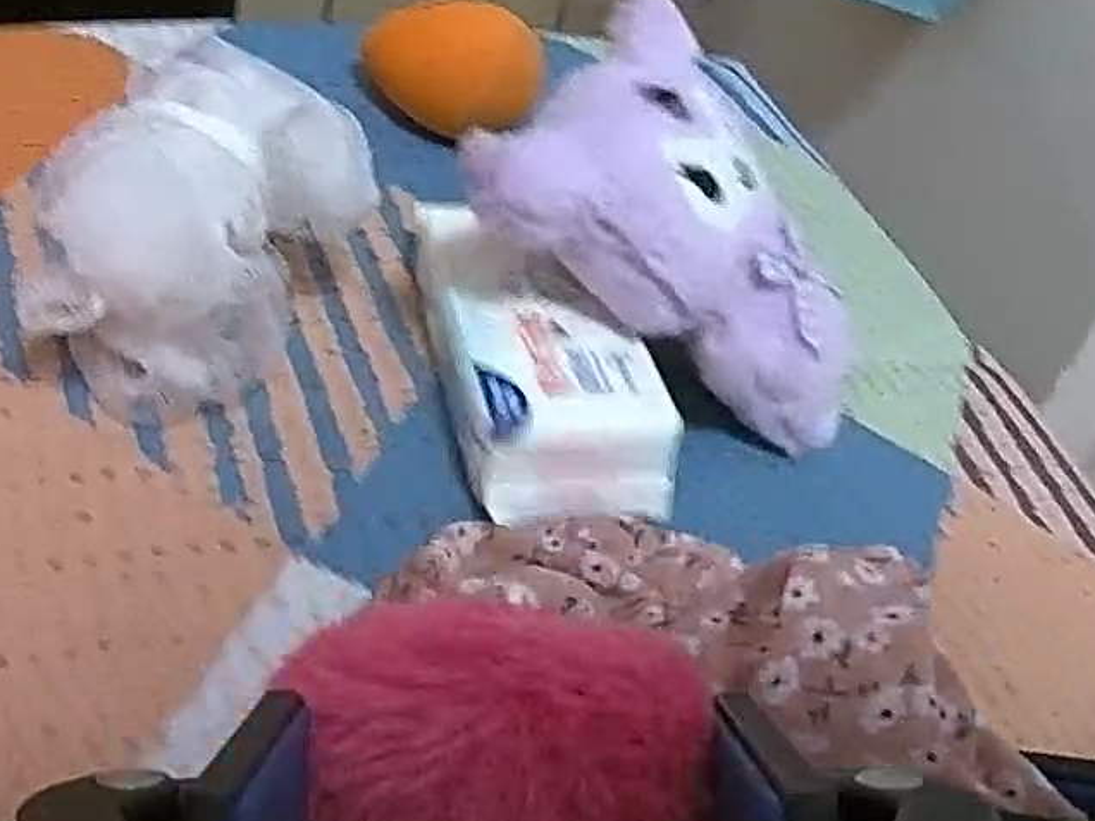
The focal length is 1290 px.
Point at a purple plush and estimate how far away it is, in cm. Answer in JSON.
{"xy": [656, 205], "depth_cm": 26.0}
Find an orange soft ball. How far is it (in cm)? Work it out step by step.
Pixel: (453, 62)
Edges: (372, 90), (543, 41)
Span in pixels = sqrt((543 - 372)^2 + (90 - 41)^2) = 178 px
Physical span: about 5.0 cm
Depth = focal length * physical span / span in pixels = 1290 * 5.0 / 178 = 36.2 cm
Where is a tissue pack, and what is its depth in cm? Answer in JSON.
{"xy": [562, 395], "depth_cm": 26.0}
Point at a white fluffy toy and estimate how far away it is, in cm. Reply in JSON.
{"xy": [183, 222], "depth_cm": 24.1}
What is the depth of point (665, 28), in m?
0.30
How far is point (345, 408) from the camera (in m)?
0.28
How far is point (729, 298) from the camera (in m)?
0.28
